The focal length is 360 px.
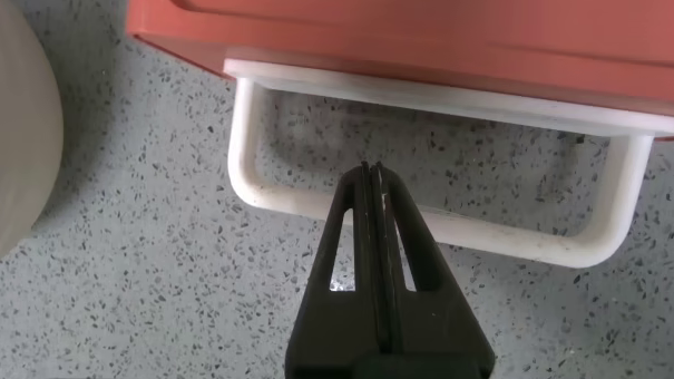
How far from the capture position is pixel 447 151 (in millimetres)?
173

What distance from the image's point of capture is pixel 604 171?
0.130 metres

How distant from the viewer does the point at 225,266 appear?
19.5 cm

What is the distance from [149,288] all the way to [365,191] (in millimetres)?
158

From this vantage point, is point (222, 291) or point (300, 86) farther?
point (222, 291)

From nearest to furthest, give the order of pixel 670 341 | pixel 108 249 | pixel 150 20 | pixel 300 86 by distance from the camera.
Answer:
pixel 150 20
pixel 300 86
pixel 670 341
pixel 108 249

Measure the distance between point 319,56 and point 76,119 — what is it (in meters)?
0.173

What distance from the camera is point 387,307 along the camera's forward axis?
77mm

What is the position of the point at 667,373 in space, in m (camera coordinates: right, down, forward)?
(0.154, 0.086, 0.164)

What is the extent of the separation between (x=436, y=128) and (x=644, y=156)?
79 mm

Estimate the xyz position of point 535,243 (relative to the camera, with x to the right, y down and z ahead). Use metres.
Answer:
(0.071, 0.019, 0.127)

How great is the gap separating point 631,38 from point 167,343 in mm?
242

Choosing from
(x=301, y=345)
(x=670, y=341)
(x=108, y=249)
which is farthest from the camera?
(x=108, y=249)

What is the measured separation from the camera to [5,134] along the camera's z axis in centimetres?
13.6

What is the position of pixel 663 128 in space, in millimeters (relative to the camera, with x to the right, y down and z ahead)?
(99, -18, 107)

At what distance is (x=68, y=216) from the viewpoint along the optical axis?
20.9cm

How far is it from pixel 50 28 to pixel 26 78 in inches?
3.08

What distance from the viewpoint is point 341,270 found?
18.5cm

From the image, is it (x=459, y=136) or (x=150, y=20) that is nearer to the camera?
(x=150, y=20)

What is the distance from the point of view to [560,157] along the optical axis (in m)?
0.165

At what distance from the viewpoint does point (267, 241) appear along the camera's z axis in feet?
0.625

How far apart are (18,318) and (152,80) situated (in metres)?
0.169
